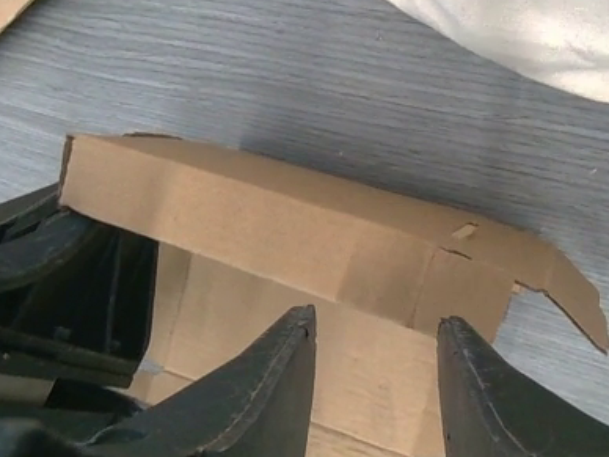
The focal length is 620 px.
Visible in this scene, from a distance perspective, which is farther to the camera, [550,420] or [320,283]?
[320,283]

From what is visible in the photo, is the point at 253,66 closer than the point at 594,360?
No

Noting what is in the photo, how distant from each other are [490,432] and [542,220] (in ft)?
0.588

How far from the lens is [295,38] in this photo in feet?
0.904

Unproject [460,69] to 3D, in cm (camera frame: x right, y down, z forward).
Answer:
(6.3, -6.4, 24.4)

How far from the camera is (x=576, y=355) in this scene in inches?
9.23

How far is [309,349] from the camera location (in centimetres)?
13.6

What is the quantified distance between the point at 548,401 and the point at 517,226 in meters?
0.161

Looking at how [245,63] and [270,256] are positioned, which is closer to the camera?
[270,256]

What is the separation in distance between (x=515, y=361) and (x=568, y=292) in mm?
78

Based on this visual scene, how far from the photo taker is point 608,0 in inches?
6.29

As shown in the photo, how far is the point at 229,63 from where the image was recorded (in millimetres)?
292

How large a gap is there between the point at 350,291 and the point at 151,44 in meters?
0.195

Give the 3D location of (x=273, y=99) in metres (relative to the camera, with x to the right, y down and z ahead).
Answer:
(-0.013, -0.058, 0.284)

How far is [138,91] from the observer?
0.318 metres

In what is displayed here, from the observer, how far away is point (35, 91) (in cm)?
34.9

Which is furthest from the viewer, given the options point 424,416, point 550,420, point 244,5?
point 244,5

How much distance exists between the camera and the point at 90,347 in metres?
0.216

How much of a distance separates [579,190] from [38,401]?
0.197m

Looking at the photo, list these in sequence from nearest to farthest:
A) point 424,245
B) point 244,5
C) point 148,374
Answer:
1. point 424,245
2. point 244,5
3. point 148,374

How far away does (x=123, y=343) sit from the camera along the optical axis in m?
0.233

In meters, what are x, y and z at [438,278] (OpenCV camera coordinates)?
(0.036, 0.014, 0.163)

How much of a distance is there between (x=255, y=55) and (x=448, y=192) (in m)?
0.108
